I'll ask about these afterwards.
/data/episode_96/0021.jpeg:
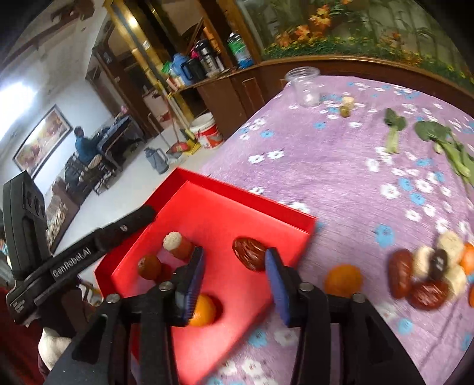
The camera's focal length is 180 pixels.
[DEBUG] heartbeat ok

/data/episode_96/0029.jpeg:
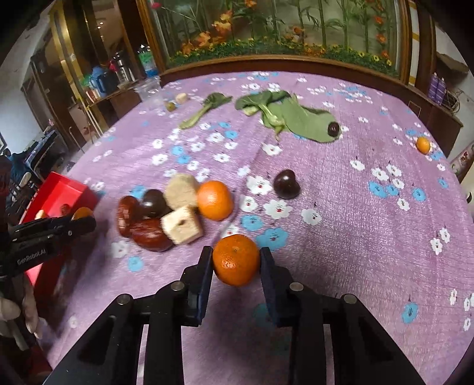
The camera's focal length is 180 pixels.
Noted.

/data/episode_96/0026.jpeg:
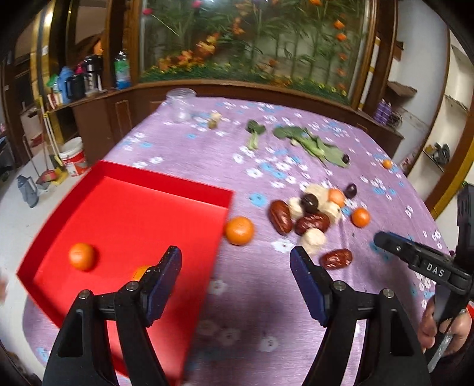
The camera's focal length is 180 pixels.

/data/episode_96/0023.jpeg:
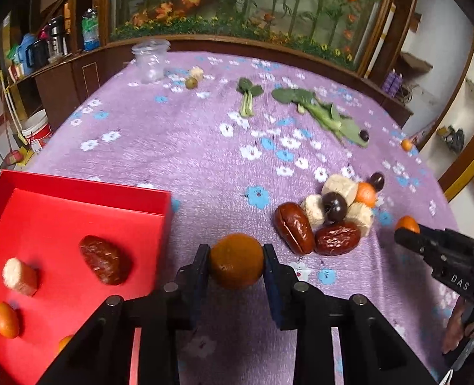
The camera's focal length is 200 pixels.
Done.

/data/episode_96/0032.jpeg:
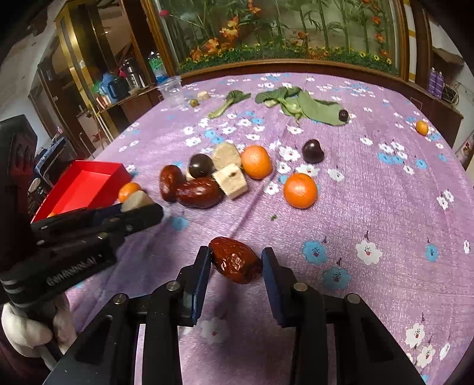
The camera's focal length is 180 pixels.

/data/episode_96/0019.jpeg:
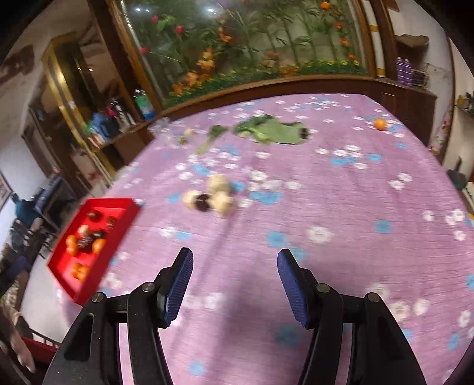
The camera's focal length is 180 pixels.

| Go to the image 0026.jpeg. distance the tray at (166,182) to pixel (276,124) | 39.3 centimetres |
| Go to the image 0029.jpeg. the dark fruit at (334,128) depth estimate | 22.3 centimetres |
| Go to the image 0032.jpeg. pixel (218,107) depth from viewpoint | 37.3 centimetres |
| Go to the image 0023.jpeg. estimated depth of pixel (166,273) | 13.4 centimetres |
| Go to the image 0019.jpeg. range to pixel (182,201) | 31.7 centimetres |
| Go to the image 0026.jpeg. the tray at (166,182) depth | 24.1 centimetres |
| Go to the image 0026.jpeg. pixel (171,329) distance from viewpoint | 13.3 centimetres |
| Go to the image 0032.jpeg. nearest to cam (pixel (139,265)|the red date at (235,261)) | the red date at (235,261) |
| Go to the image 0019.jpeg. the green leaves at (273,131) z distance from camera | 37.8 centimetres |
